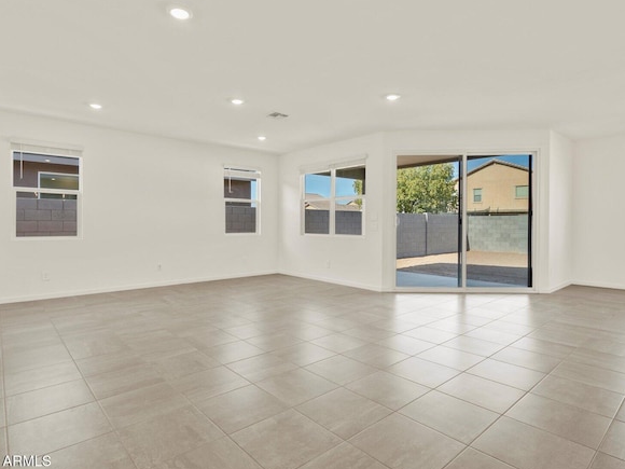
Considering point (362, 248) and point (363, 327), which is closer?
point (363, 327)

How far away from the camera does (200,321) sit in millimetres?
4069

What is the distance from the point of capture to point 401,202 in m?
6.22

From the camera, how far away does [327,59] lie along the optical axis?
321 cm

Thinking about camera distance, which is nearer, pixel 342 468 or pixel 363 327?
pixel 342 468

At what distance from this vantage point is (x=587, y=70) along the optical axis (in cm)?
338

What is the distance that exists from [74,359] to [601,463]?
3380mm

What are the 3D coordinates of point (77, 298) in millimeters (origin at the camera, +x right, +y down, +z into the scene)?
(-3226, 868, 5187)

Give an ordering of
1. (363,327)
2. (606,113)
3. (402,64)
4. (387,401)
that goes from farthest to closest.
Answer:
1. (606,113)
2. (363,327)
3. (402,64)
4. (387,401)

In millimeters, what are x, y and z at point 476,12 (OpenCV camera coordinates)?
(1079, -1458, 2460)

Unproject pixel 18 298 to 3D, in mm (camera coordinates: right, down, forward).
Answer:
(-3809, 822, 4904)

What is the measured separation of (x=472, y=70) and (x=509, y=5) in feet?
3.45

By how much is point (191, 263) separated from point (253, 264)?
1303 mm

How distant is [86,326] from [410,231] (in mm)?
5655

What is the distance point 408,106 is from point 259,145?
10.4 ft

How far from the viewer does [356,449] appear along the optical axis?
1.84 metres

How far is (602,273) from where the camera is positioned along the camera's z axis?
6155 millimetres

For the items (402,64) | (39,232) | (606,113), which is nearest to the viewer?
(402,64)

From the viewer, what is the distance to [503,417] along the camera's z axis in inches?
84.0

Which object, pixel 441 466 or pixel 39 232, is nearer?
pixel 441 466

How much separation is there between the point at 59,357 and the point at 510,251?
5.90 m

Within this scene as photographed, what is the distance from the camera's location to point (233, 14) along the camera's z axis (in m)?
2.50

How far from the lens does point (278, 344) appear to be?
3.35 meters
